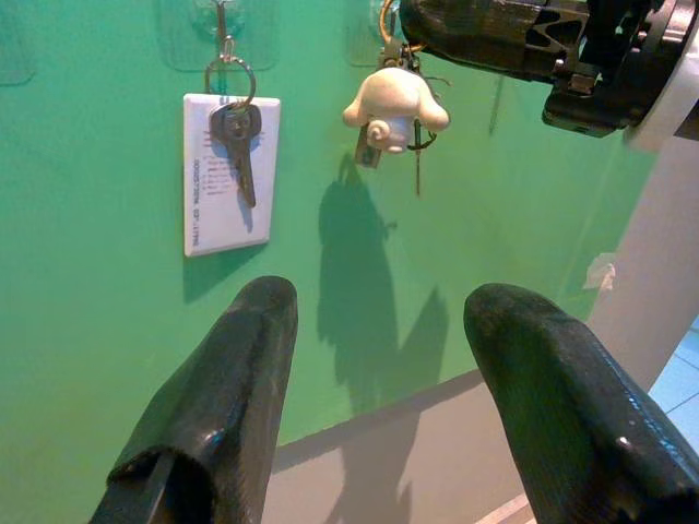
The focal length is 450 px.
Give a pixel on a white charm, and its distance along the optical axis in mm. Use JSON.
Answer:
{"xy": [393, 105], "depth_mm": 203}

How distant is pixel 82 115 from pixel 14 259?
74 millimetres

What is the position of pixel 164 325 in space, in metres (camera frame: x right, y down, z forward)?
(-0.111, 0.036, 0.259)

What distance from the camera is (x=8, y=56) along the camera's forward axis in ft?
0.538

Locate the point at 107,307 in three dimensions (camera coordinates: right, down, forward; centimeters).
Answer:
(-13.1, 2.3, 23.5)

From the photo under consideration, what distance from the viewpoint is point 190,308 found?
0.857 ft

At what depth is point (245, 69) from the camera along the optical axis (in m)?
0.206

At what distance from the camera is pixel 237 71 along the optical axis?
0.208 m

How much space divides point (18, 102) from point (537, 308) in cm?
20.1

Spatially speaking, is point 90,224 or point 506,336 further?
point 90,224

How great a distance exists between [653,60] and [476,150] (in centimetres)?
15.5

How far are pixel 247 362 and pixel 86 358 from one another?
0.738 ft

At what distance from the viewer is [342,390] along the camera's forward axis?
0.372 metres

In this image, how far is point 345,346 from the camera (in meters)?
0.345

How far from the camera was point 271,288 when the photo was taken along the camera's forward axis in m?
0.098

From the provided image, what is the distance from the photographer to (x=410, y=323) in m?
0.368

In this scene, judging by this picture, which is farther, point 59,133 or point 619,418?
point 59,133

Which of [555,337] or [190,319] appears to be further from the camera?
[190,319]
